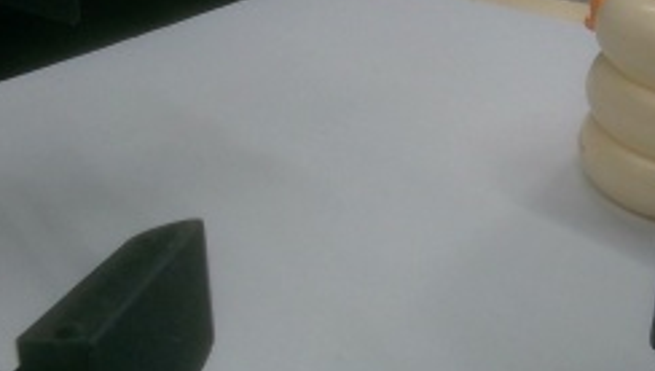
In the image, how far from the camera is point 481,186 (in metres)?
0.308

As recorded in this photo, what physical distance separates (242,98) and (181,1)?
0.900 metres

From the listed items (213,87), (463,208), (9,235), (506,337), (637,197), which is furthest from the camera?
(213,87)

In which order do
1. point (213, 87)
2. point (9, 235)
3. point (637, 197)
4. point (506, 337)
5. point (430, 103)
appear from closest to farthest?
point (506, 337) → point (637, 197) → point (9, 235) → point (430, 103) → point (213, 87)

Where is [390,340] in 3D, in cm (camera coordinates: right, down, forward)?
(2.6, 6.3, 23.6)

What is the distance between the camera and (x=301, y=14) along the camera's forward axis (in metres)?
0.549

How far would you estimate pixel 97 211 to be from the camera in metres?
0.337

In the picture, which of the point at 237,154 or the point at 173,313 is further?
the point at 237,154

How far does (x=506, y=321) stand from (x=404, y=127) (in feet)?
0.538

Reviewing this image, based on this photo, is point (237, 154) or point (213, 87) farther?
point (213, 87)

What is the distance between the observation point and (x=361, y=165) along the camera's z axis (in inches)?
13.39

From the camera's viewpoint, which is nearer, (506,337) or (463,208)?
(506,337)

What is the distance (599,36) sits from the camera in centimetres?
25.8

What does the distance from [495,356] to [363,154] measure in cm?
15.9

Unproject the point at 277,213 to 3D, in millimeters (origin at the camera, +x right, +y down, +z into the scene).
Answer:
(-25, 15, 313)

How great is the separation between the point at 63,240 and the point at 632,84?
0.291m

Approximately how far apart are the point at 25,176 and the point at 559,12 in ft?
1.526

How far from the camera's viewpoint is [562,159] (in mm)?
319

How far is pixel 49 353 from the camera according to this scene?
6.3 cm

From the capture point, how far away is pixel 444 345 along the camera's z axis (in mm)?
229

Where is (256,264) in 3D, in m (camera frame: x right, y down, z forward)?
(-0.033, 0.038, 0.283)

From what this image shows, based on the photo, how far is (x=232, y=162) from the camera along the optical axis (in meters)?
0.359

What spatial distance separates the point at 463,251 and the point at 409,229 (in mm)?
30
